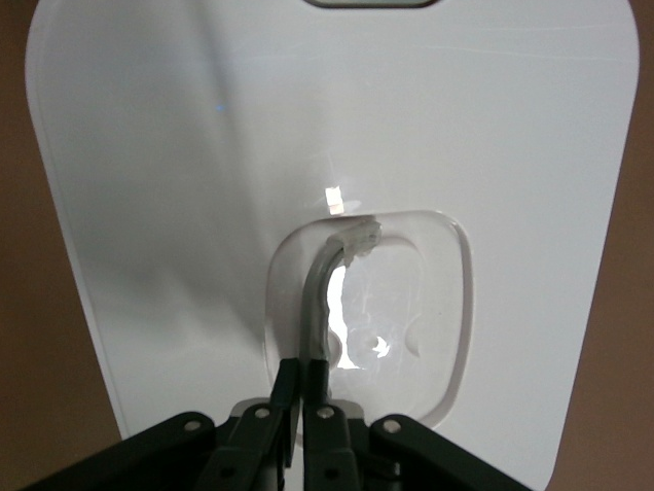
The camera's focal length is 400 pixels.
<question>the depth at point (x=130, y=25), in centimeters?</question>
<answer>15.4 centimeters</answer>
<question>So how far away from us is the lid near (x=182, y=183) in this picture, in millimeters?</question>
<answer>182 millimeters</answer>
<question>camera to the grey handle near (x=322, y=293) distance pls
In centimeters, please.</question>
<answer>19.5 centimeters</answer>
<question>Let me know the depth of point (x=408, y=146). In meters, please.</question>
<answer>0.220 meters</answer>
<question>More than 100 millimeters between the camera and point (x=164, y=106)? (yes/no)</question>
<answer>yes</answer>
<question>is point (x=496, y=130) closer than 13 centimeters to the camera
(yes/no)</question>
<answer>no</answer>
